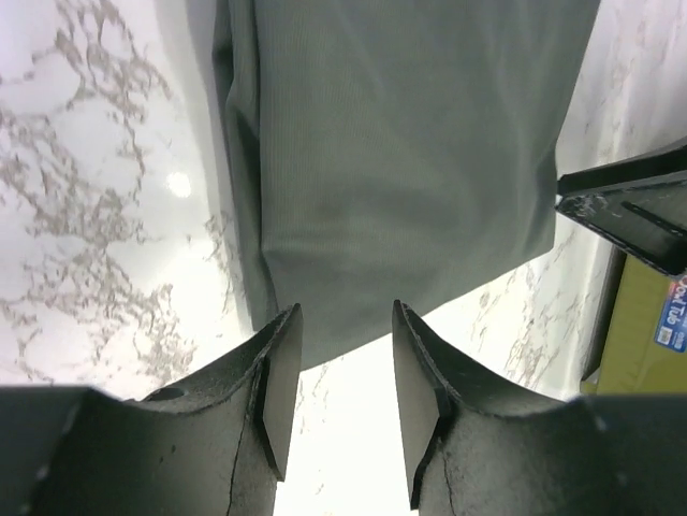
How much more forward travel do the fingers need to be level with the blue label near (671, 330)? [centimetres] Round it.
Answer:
The blue label near (671, 330) is 14 cm ahead.
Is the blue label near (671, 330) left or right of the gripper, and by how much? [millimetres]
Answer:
My estimate is 334 mm to the right.
